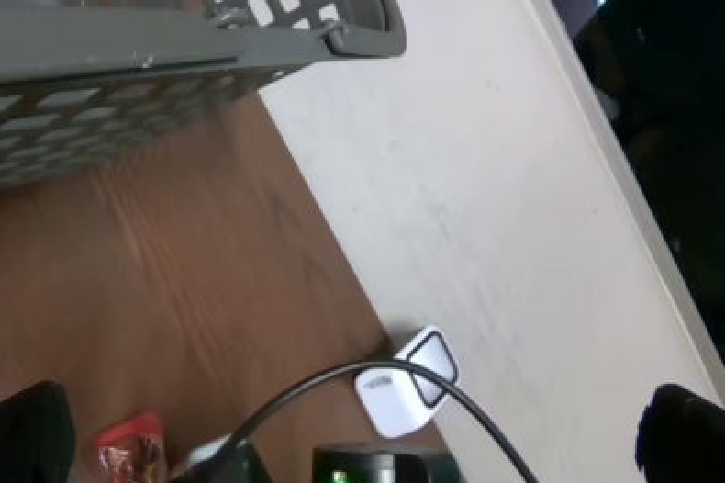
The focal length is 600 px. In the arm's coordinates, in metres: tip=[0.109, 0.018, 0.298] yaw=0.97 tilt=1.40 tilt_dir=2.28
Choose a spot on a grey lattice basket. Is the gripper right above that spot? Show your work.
Grey lattice basket: at (15, 15)
Spot straight below the gripper: left of the image
Gap right in the image: about -0.067 m (measured in the arm's xy plane; from this camera angle, the point appears right of the landing spot)
Gap up in the image: about 0.064 m
Image right, in the arm's axes = (cos(yaw), sin(yaw)) = (cos(0.97), sin(0.97)) = (0.565, 0.825)
Image up, in the arm's axes = (-sin(yaw), cos(yaw)) = (-0.825, 0.565)
Move = gap right * image right + gap up * image up = -0.067 * (0.565, 0.825) + 0.064 * (-0.825, 0.565) = (-0.091, -0.019) m
New position = tip + move = (0.109, 0.018) + (-0.091, -0.019) = (0.018, -0.001) m
Distance to move = sqrt((-0.091)^2 + (-0.019)^2) = 0.093 m
Lined up (within 0.02 m)? 0.093 >= 0.02, so no
